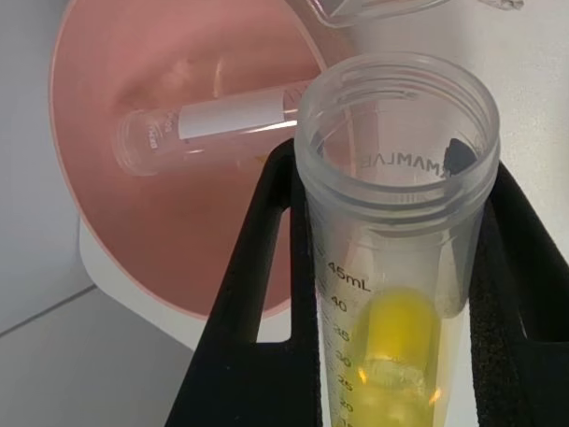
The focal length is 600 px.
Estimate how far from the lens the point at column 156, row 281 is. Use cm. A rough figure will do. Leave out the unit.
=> 28
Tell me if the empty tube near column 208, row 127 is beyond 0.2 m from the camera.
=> Yes
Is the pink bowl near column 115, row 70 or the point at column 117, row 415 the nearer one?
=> pink bowl near column 115, row 70
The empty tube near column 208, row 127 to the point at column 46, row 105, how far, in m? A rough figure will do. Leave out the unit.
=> 0.14
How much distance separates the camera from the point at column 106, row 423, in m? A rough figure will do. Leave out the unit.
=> 0.54
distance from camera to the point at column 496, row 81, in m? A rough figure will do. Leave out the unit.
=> 0.24
